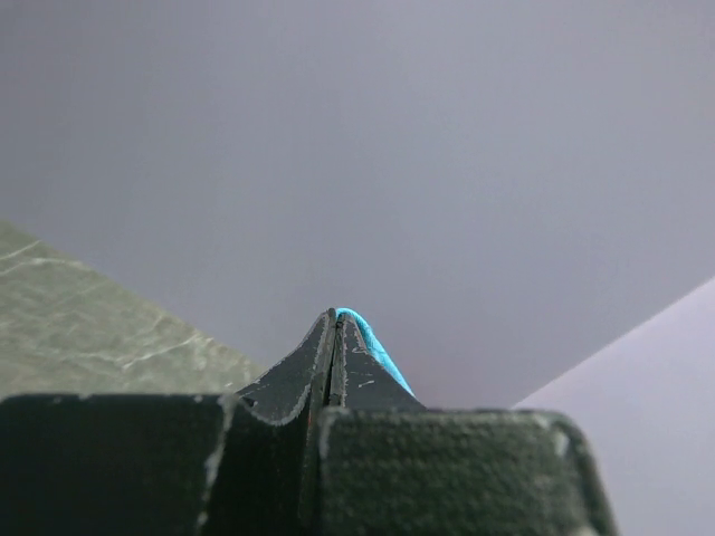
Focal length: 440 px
the point at (48, 348) or the point at (114, 334) nearer to camera
A. the point at (114, 334)
B. the point at (48, 348)
-> B.
How far into the scene is the point at (396, 264), counting from the camera?
A. 0.527m
B. 1.260m
C. 1.950m
D. 0.815m
-> D.
Which is more close to camera, the point at (488, 159) or the point at (460, 402)?
A. the point at (460, 402)
B. the point at (488, 159)
-> B.
Camera distance of the point at (191, 283)?
A. 0.410m
B. 2.947m
C. 1.527m
D. 0.791m
-> D.
